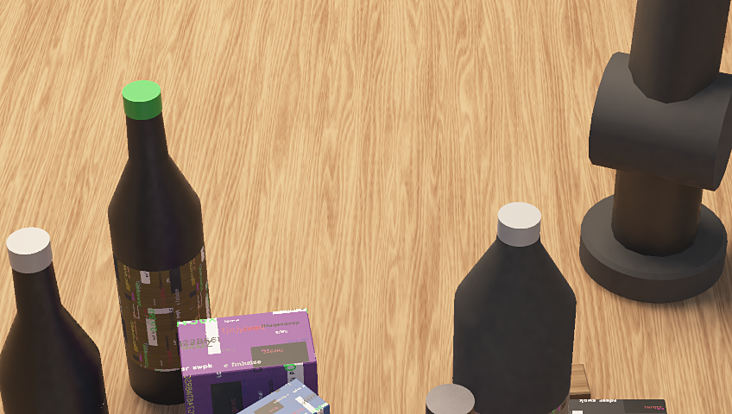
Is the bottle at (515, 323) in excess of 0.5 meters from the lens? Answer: Yep.
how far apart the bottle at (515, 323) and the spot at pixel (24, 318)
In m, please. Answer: ~0.35 meters.
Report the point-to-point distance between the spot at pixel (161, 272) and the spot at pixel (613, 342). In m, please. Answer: ~0.42 meters.
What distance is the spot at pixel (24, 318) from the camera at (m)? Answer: ~1.26 meters.
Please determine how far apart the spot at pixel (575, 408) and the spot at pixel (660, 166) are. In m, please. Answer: ~0.24 meters.
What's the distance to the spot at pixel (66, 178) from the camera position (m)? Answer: ~1.80 meters.
